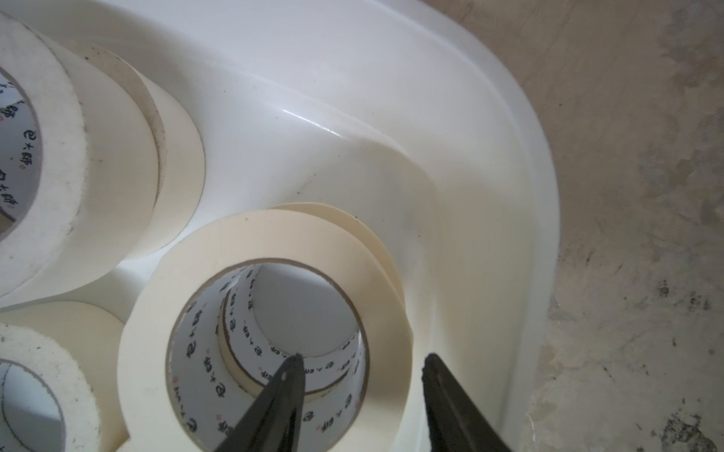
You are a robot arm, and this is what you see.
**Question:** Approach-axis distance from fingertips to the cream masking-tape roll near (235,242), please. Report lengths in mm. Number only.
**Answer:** 24

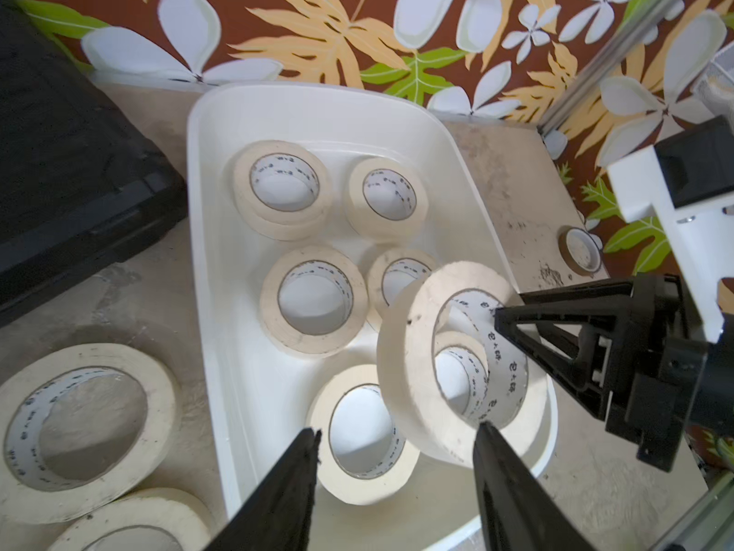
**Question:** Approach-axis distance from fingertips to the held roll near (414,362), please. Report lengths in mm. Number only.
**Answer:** 65

